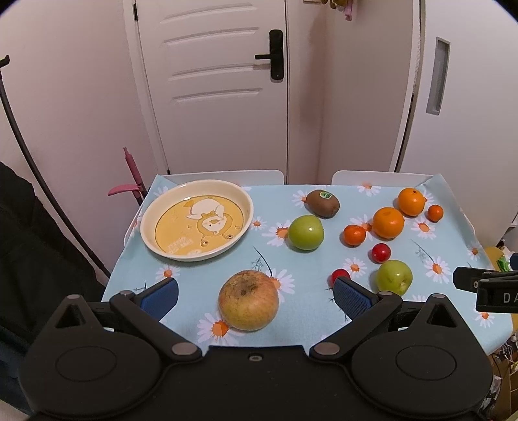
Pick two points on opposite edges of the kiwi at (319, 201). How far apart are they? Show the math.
True size ≈ 6.2 cm
Edge pixels: (307, 195), (337, 211)
Size in pixels = √((337 − 307)² + (211 − 195)²) = 34 px
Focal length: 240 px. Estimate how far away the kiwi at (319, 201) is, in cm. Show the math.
Distance = focal length × true size ÷ size in pixels = 240 × 6.2 ÷ 34 = 43.8 cm
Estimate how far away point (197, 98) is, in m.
1.16
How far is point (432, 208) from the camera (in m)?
0.40
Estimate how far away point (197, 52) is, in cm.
98.2
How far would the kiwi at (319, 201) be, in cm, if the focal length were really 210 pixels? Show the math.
Distance = focal length × true size ÷ size in pixels = 210 × 6.2 ÷ 34 = 38.3 cm
